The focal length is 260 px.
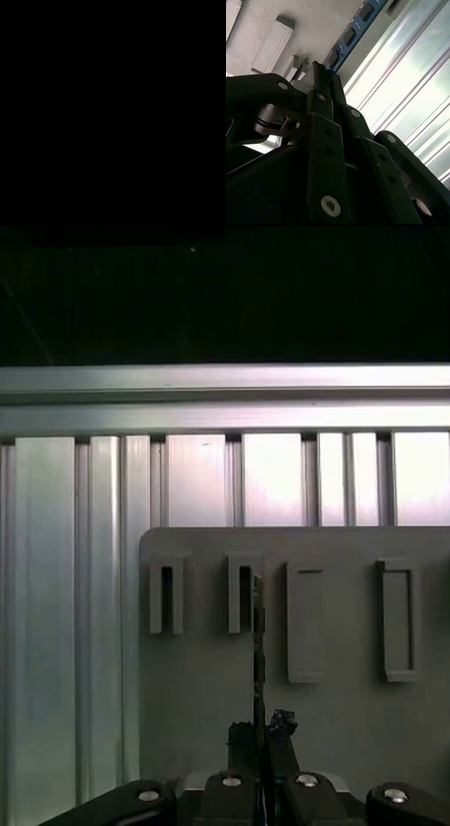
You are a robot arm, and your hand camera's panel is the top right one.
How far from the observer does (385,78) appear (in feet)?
0.877

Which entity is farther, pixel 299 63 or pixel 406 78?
pixel 406 78

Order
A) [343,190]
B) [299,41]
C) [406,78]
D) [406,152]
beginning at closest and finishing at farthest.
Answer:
1. [343,190]
2. [406,152]
3. [299,41]
4. [406,78]

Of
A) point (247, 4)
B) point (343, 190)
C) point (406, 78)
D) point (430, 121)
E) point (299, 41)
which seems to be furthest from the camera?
point (430, 121)

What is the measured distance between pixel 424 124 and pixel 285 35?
186 mm

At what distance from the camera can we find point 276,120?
10.6 cm

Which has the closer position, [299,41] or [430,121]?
[299,41]

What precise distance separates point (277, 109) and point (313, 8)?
0.469 feet

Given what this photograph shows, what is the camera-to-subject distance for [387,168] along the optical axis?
3.62 inches

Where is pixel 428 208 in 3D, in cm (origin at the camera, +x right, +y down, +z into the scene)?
(3.3, 3.6, 10.1)

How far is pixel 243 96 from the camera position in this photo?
8.8cm

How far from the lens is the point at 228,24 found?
0.206 meters

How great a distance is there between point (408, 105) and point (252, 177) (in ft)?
0.794

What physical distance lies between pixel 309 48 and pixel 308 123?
0.153 metres

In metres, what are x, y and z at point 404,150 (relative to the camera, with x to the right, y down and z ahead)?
(0.029, 0.017, 0.121)

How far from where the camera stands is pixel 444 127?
0.310 m

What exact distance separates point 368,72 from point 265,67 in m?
0.102

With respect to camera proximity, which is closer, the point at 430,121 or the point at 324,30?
the point at 324,30

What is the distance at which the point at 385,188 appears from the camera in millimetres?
81

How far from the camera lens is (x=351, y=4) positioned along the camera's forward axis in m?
0.217

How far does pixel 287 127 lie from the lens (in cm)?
10.7

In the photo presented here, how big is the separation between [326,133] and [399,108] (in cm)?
20.8

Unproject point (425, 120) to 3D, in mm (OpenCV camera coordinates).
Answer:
(96, 9, 301)
